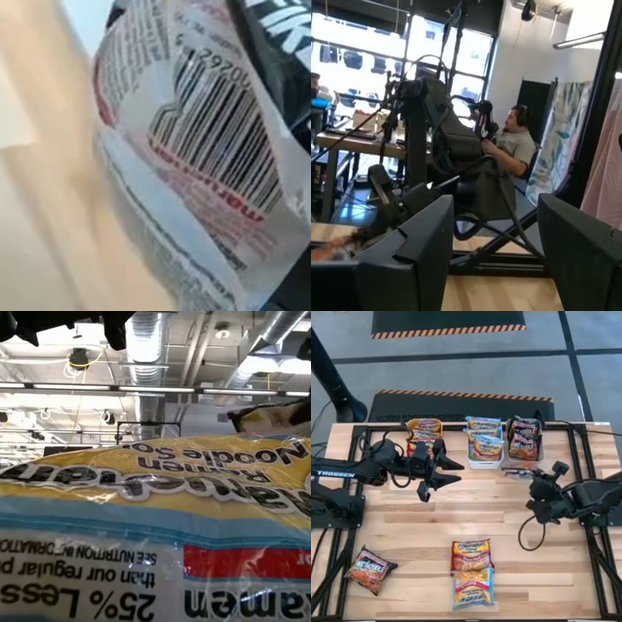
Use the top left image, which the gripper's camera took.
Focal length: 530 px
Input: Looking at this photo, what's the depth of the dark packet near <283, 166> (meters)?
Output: Looks like 0.096 meters.
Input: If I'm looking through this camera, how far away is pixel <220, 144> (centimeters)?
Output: It's roughly 11.1 centimeters from the lens.
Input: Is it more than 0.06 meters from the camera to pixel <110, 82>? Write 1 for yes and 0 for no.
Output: 1
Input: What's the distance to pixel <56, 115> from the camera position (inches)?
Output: Pixel <56, 115> sits about 11.4 inches away.
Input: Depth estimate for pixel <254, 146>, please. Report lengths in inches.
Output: I'd say 4.1 inches.
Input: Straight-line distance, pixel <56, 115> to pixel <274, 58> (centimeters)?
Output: About 20.8 centimeters, straight-line.
